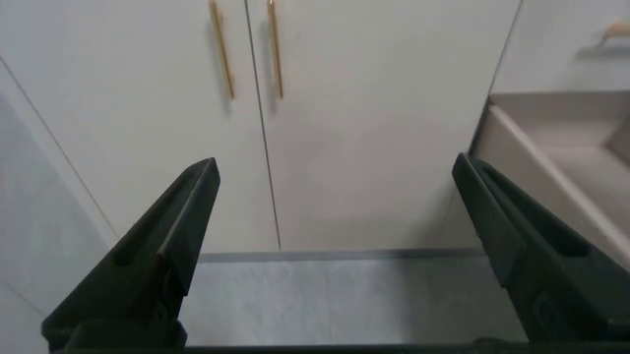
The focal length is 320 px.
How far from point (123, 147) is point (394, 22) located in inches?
20.44

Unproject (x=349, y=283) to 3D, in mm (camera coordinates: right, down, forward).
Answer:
(101, 278, 855)

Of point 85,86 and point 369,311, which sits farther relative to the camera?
point 369,311

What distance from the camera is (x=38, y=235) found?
599 millimetres

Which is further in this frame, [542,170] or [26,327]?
[26,327]

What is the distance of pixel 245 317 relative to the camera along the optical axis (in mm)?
791

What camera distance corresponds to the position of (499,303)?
0.803m

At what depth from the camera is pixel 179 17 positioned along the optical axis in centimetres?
45.3

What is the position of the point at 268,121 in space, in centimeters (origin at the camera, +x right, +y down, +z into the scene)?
(-7.8, -10.4, 56.6)

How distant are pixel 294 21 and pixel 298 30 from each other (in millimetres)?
15

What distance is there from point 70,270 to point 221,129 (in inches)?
18.12

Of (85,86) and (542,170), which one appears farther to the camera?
(85,86)

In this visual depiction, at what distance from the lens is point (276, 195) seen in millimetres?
684

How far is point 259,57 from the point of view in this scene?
0.493 metres

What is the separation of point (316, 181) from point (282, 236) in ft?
0.633

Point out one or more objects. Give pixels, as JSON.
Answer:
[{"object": "drawer", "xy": [551, 147]}]

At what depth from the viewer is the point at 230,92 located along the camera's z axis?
50.6cm

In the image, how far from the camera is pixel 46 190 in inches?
24.12
